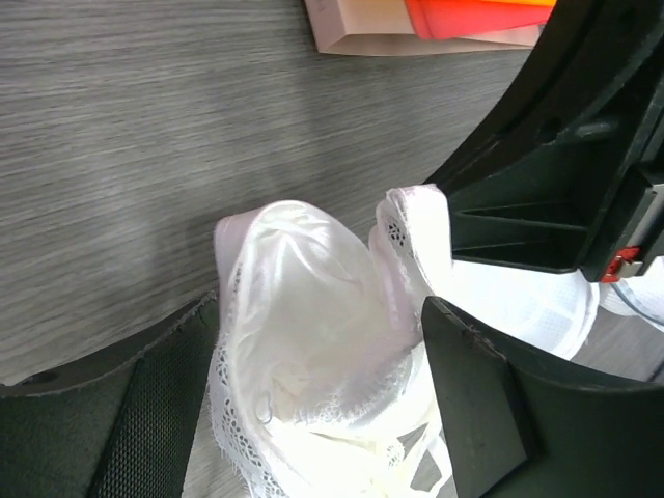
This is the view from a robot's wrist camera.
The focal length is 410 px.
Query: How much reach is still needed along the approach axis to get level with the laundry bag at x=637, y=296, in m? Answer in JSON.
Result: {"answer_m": 0.100}
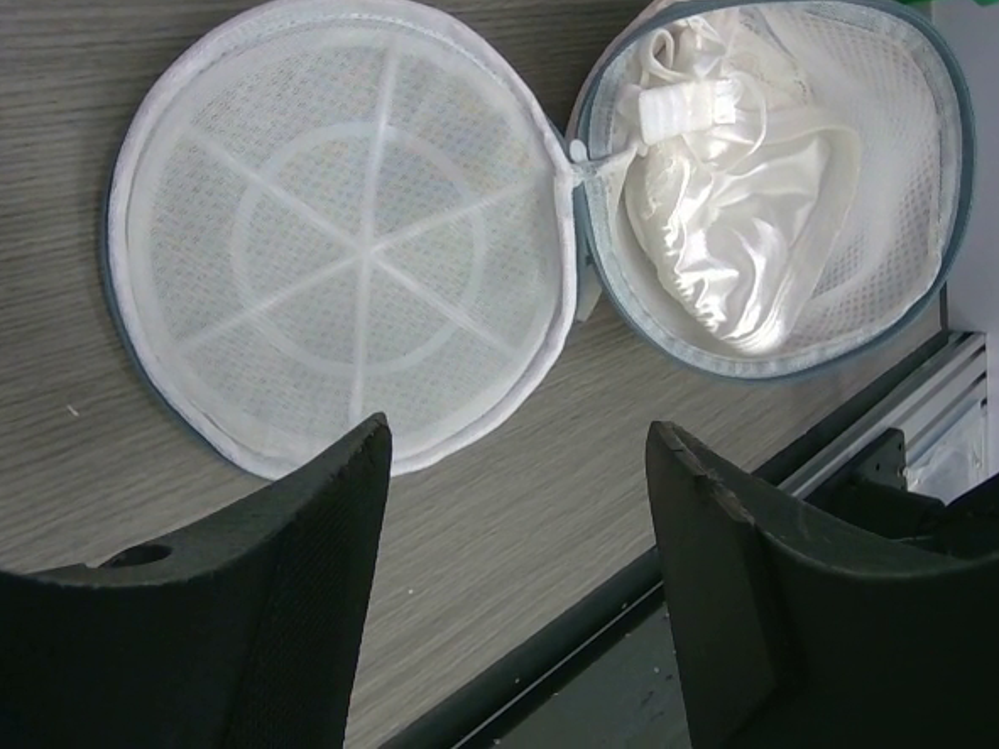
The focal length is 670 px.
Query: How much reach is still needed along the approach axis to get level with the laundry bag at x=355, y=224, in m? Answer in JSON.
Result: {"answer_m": 0.104}
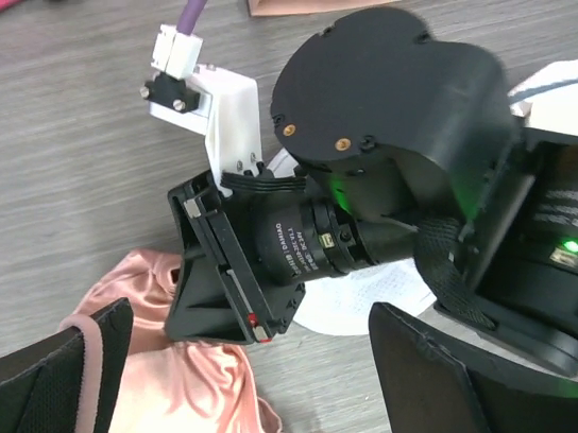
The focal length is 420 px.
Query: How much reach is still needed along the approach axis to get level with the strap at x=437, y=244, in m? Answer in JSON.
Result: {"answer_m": 0.017}
